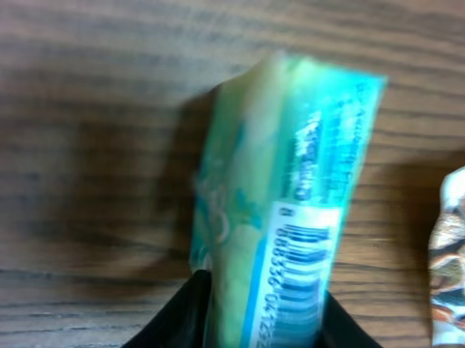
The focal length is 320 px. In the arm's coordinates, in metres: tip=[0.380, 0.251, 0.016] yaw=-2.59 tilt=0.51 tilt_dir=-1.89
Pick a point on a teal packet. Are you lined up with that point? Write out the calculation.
Teal packet: at (290, 135)
Going straight down, the gripper lands at: (236, 264)
Error right in the picture ≈ -0.006 m, after correcting for the viewing angle (in raw pixels, the point is right of the landing spot)
Error up in the picture ≈ 0.044 m
Picture right, in the arm's axes = (cos(yaw), sin(yaw)) = (cos(-2.59), sin(-2.59)) = (-0.852, -0.524)
Picture up, in the arm's axes = (-sin(yaw), cos(yaw)) = (0.524, -0.852)
Move = error right · picture right + error up · picture up = -0.006 · (-0.852, -0.524) + 0.044 · (0.524, -0.852) = (0.028, -0.034) m
New position = tip + move = (0.380, 0.251) + (0.028, -0.034) = (0.408, 0.217) m
Length of the move = √(0.028² + (-0.034)²) = 0.044 m
Lined up (within 0.02 m)? 0.044 ≥ 0.02, so no
